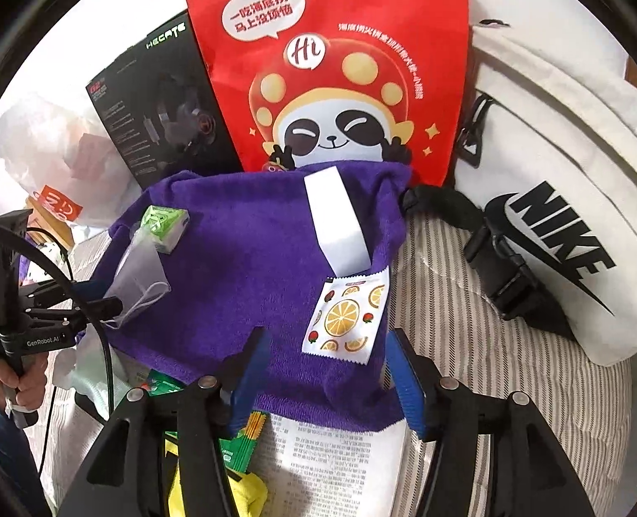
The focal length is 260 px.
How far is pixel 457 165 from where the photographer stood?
204mm

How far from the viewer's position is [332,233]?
0.171 metres

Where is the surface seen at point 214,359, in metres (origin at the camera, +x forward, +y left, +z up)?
(0.181, 0.084, -0.080)

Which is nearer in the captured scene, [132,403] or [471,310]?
[132,403]

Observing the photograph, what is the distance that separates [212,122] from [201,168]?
0.074 m

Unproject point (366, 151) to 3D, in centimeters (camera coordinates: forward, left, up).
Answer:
(22.0, -4.4, 10.0)

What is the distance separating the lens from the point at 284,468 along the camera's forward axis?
13.0 cm

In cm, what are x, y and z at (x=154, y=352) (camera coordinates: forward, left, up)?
(16.0, 12.9, -7.1)

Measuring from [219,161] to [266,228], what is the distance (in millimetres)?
115

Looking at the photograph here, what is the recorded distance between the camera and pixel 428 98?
0.532 feet

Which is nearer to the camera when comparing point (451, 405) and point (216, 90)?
point (451, 405)

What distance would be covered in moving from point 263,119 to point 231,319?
0.618 feet

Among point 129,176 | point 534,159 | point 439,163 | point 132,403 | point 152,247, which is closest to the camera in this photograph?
point 132,403

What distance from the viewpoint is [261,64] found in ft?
0.567

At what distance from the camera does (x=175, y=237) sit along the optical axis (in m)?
0.260

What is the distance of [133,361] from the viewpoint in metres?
0.193

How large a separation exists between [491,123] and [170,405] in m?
0.257

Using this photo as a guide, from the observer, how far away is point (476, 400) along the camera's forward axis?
0.064 meters

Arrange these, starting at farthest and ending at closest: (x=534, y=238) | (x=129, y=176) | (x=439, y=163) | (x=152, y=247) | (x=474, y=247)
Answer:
1. (x=129, y=176)
2. (x=152, y=247)
3. (x=439, y=163)
4. (x=474, y=247)
5. (x=534, y=238)

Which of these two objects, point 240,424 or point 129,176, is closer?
point 240,424

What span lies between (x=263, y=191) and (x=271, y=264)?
8.9cm

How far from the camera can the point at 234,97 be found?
20.4 centimetres

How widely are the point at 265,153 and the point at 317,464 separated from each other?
28.2 centimetres
